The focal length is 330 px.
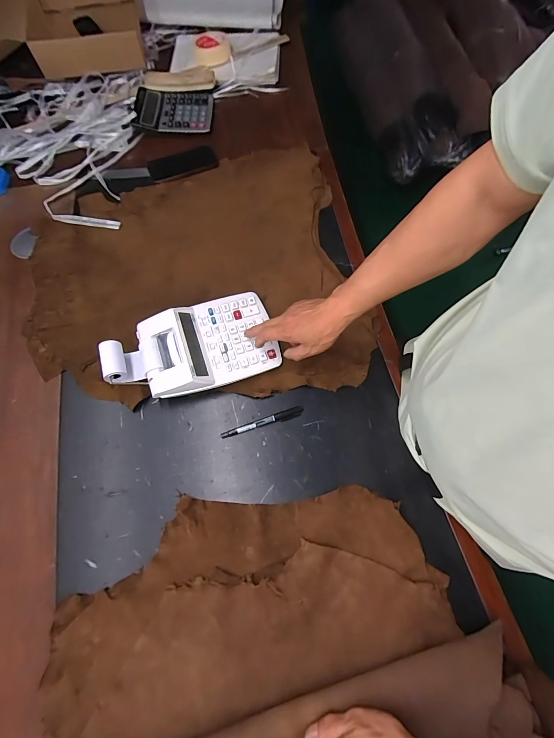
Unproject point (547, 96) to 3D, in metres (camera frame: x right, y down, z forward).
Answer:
(0.188, -0.190, 0.233)

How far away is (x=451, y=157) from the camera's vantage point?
1621mm

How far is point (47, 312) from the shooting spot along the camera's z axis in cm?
64.8

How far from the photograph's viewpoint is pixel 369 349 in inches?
23.76

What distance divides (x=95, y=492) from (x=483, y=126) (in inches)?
79.89

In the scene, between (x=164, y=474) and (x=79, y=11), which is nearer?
(x=164, y=474)

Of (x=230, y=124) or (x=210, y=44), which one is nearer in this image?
(x=230, y=124)

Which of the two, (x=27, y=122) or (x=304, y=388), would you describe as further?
(x=27, y=122)

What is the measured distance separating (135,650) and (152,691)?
0.050 meters

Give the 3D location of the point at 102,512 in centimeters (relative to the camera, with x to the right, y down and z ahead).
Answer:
(-27.1, 22.2, 51.8)

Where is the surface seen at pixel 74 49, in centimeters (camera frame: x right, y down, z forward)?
(-53.7, -84.8, 88.8)

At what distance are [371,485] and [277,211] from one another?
0.592 meters

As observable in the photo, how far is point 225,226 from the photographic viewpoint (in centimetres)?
71.8

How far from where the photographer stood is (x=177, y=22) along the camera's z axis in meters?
1.067

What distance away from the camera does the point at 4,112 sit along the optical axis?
0.908 m

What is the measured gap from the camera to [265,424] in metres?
0.555

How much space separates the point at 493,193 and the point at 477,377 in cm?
18.6

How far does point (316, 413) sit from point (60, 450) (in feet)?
1.429

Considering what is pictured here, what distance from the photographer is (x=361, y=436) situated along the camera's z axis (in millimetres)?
548

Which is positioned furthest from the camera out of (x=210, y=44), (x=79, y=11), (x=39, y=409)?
(x=79, y=11)

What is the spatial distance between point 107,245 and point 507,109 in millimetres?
712

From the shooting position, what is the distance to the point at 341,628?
43.8 centimetres

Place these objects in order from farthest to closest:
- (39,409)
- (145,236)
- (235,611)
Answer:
(145,236) > (39,409) > (235,611)
